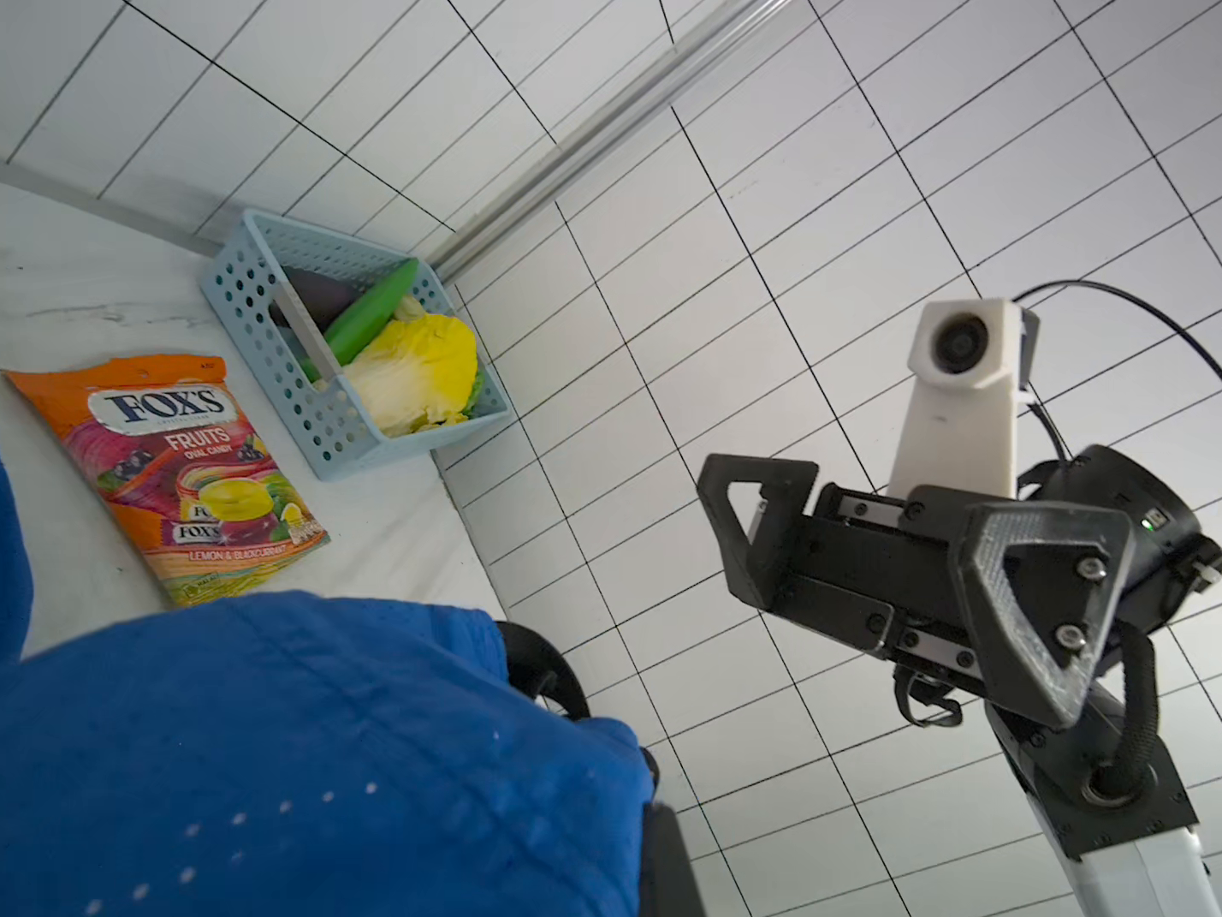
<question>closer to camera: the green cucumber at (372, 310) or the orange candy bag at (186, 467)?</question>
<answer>the orange candy bag</answer>
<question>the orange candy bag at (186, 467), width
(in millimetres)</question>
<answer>~116 mm</answer>
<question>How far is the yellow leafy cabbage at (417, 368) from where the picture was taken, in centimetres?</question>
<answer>~57.7 cm</answer>
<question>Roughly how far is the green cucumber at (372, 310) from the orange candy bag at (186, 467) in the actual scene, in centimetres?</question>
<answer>~28.9 cm</answer>
